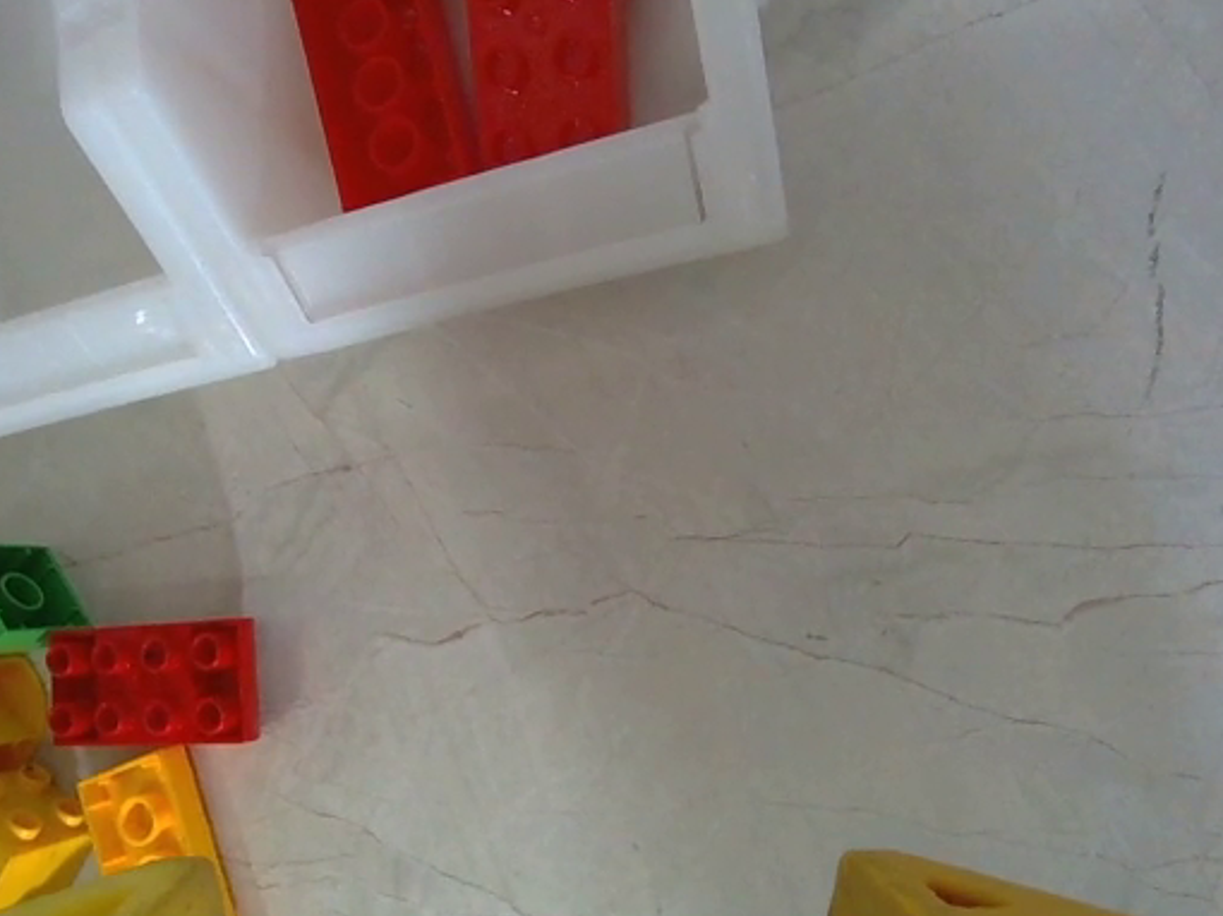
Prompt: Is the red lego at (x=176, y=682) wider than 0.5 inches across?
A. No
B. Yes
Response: B. Yes

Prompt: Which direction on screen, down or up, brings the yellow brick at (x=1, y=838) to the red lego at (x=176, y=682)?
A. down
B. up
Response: B. up

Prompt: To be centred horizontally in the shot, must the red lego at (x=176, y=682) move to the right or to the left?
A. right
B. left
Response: A. right

